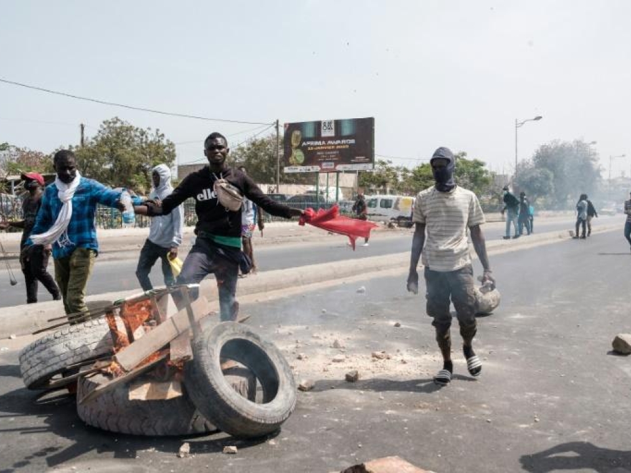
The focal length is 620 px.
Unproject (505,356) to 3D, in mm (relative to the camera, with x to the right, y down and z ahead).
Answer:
(1718, 1090, 5568)

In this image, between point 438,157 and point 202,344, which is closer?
point 202,344

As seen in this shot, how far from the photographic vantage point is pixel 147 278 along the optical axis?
6407 mm

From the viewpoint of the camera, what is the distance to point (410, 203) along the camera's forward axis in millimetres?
33975

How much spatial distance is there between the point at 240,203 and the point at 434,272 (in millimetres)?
1585

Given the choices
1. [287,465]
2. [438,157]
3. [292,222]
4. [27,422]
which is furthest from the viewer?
[292,222]

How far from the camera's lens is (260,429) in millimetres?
3475

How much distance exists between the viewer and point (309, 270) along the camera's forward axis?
34.8 ft

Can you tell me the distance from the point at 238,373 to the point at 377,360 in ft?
5.57

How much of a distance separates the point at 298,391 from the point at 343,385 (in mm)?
365

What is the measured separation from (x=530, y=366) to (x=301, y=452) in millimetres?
2638

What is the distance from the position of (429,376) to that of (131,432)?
2.36 m

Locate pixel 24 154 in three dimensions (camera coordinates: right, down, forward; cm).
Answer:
(-2013, -567, 4321)

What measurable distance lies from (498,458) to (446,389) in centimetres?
123

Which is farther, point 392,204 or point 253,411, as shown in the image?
point 392,204

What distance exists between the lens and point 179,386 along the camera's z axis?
11.9 ft

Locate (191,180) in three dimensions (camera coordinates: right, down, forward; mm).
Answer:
(-943, -424, 4728)

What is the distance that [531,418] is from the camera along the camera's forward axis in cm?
393

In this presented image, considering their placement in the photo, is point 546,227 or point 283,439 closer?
point 283,439

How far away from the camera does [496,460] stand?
130 inches

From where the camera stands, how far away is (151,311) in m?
4.02

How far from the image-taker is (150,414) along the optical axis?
3541mm

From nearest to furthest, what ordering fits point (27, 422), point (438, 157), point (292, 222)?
point (27, 422), point (438, 157), point (292, 222)
